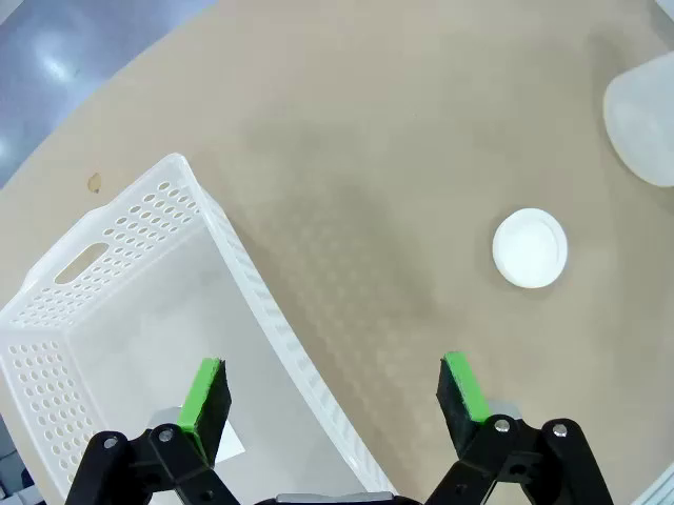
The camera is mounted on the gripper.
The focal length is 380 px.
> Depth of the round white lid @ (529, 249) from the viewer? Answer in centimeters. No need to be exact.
24 centimeters.
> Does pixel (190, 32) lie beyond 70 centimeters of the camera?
No.
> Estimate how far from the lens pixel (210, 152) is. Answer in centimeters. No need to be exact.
28 centimeters.
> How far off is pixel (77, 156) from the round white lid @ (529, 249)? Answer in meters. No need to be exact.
0.39 meters.
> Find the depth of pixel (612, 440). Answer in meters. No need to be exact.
0.22 meters.
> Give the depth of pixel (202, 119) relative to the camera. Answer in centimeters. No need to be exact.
28 centimeters.
